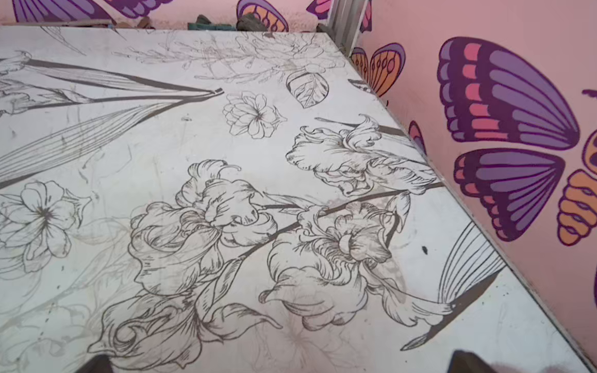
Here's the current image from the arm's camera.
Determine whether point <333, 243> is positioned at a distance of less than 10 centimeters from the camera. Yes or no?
No.
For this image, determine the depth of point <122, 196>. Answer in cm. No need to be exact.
23 centimeters.
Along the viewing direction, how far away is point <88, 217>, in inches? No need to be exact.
8 inches.
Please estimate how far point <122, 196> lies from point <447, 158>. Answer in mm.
306 millimeters.
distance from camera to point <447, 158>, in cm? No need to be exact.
37 centimeters.
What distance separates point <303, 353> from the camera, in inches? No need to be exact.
7 inches.
